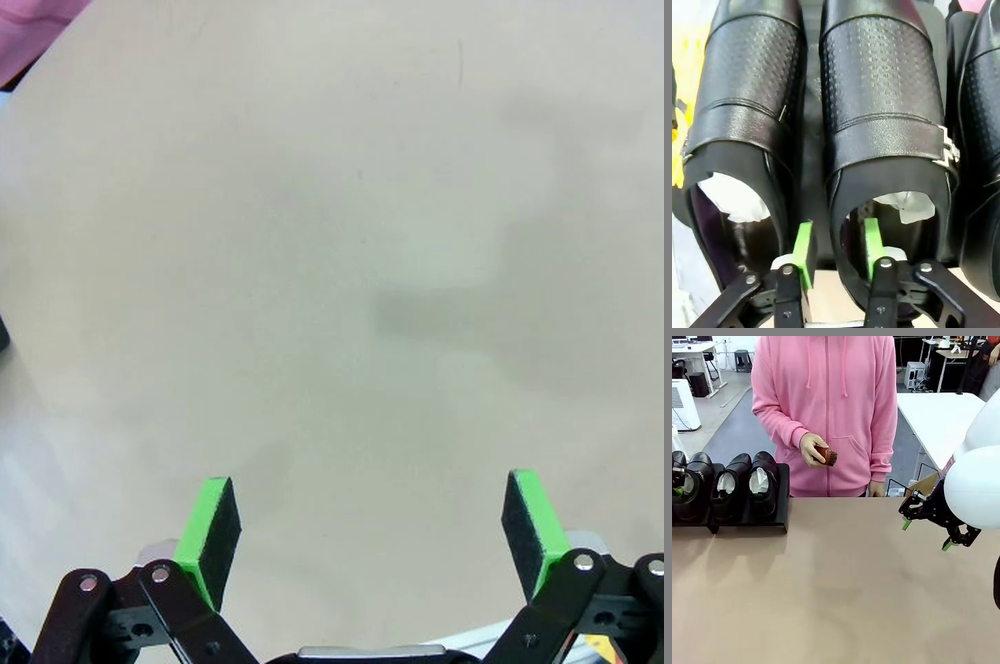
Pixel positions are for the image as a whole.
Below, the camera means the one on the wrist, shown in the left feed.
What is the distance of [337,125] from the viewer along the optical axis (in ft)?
0.940

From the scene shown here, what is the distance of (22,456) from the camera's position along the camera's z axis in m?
0.449

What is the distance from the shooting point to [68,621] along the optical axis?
0.073 meters

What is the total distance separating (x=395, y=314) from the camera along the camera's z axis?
304 millimetres

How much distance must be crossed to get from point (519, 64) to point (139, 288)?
0.298 metres

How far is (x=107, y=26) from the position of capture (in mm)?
315

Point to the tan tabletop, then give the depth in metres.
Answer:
(407, 277), 0.296 metres

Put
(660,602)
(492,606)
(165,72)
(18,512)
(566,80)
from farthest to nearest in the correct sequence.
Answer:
1. (18,512)
2. (492,606)
3. (165,72)
4. (566,80)
5. (660,602)

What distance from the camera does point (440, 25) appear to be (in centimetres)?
25.4

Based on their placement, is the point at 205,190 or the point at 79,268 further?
the point at 79,268

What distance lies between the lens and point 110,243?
0.354m

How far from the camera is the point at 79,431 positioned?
41.0cm

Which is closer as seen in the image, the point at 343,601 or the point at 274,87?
the point at 274,87

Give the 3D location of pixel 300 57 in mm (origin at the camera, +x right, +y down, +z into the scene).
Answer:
(-22, -171, 282)

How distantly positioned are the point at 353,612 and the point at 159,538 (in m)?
0.184

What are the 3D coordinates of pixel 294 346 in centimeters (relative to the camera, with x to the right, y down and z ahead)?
(-2.5, 0.9, 32.8)

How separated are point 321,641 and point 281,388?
244 mm

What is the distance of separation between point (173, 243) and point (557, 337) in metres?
0.261
